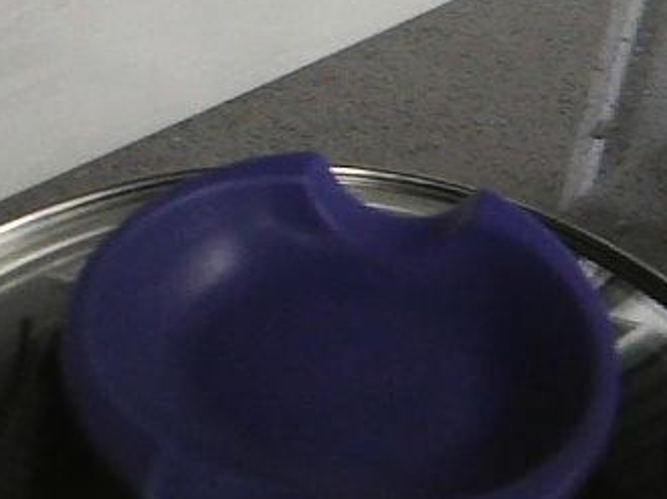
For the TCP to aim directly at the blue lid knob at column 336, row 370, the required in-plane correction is 0.7 centimetres to the left and 0.4 centimetres up.
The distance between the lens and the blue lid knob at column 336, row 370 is 11.3 centimetres.
